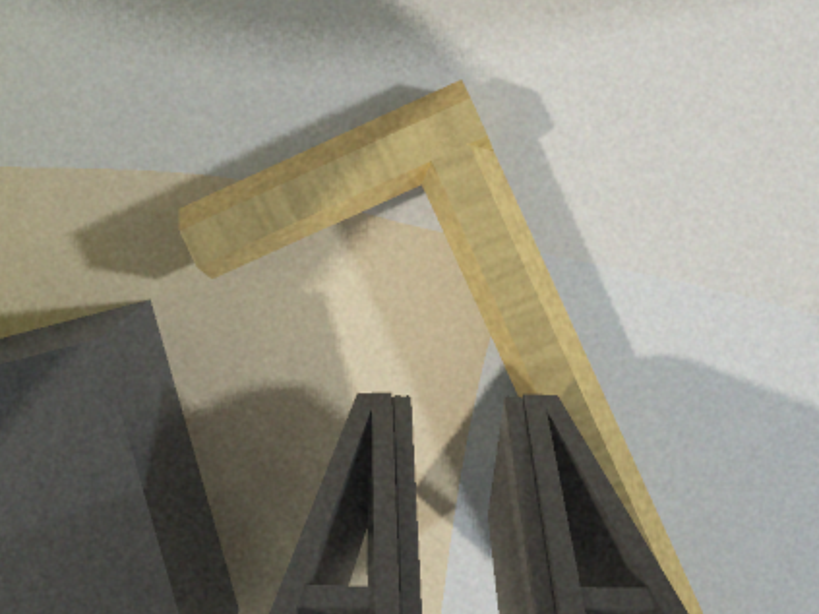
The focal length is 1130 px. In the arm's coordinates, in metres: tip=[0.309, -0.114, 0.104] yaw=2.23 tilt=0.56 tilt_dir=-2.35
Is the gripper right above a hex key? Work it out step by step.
Hex key: pixel (483, 250)
Going straight down, the gripper lands at: (449, 426)
Error right in the image ≈ 0.003 m
Error up in the image ≈ 0.018 m
Image right, in the arm's axes = (cos(yaw), sin(yaw)) = (cos(2.23), sin(2.23)) = (-0.612, 0.790)
Image up, in the arm's axes = (-sin(yaw), cos(yaw)) = (-0.790, -0.612)
Move = error right × image right + error up × image up = 0.003 × (-0.612, 0.790) + 0.018 × (-0.790, -0.612) = (-0.016, -0.009) m
Goal = tip + move = (0.309, -0.114) + (-0.016, -0.009) = (0.293, -0.123) m
Distance to move = √((-0.016)² + (-0.009)²) = 0.018 m
Lined up (within 0.02 m)? 0.018 < 0.02, so yes
